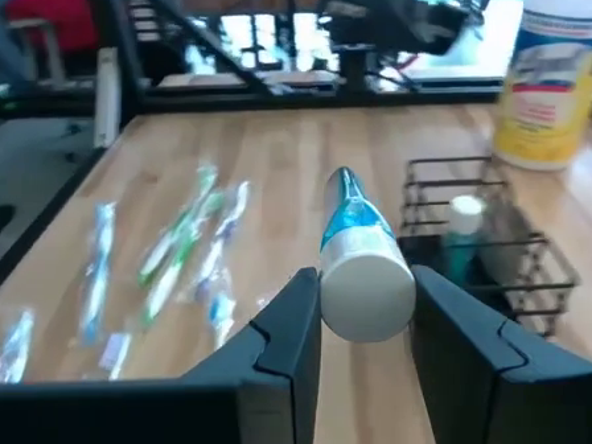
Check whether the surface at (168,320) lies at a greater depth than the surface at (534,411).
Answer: yes
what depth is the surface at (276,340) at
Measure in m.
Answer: about 0.069 m
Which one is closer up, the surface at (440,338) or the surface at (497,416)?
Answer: the surface at (497,416)
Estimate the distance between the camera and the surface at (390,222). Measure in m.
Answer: about 0.456 m
